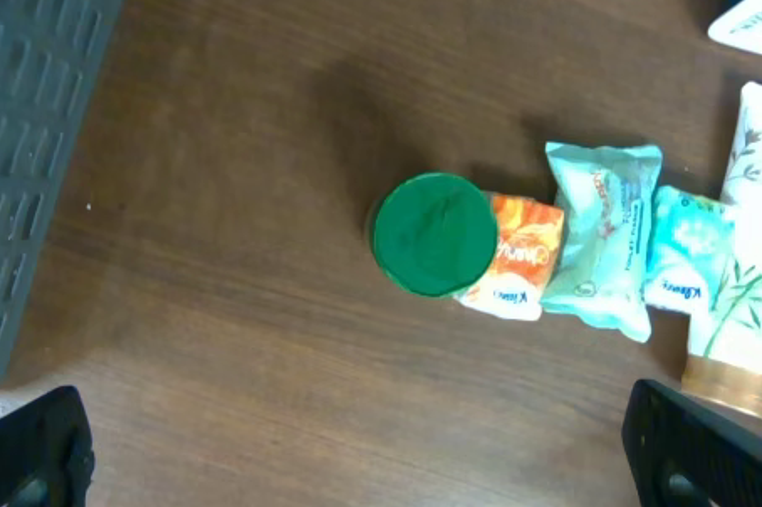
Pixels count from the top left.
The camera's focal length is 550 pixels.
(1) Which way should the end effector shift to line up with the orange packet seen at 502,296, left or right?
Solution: right
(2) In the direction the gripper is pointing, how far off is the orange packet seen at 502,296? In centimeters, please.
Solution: 21.7
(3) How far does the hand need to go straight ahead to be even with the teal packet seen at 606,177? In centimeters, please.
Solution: 24.5
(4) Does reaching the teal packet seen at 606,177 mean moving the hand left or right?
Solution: right
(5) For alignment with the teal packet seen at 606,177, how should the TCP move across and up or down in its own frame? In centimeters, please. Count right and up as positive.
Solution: 15.3, -5.2
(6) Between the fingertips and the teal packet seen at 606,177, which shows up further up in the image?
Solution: the teal packet seen at 606,177
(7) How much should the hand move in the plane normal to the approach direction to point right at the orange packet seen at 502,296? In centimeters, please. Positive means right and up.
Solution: 8.9, -12.1
